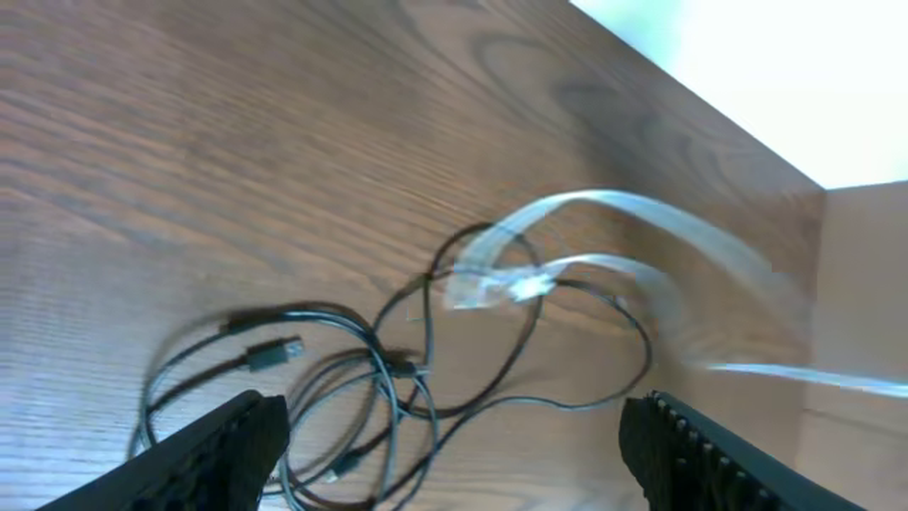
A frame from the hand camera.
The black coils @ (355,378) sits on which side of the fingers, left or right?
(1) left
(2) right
(1) left
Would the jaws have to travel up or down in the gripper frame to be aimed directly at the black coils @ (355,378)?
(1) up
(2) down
(2) down
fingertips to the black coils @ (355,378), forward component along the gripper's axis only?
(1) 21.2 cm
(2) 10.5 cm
(1) 21.2 cm
